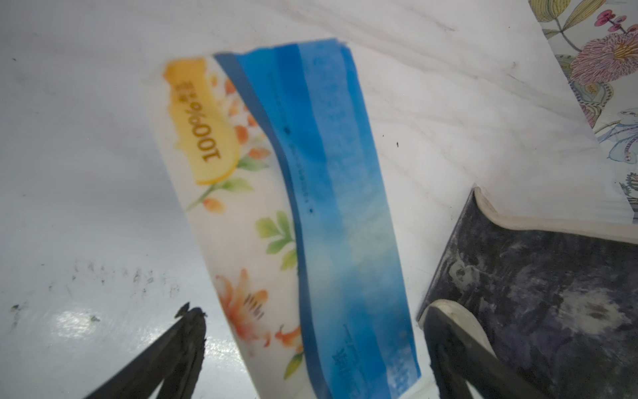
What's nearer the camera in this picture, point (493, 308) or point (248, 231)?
point (248, 231)
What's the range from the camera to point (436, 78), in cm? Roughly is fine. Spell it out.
twenty-two centimetres
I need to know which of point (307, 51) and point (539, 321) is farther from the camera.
point (539, 321)
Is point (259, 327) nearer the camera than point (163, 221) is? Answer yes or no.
yes
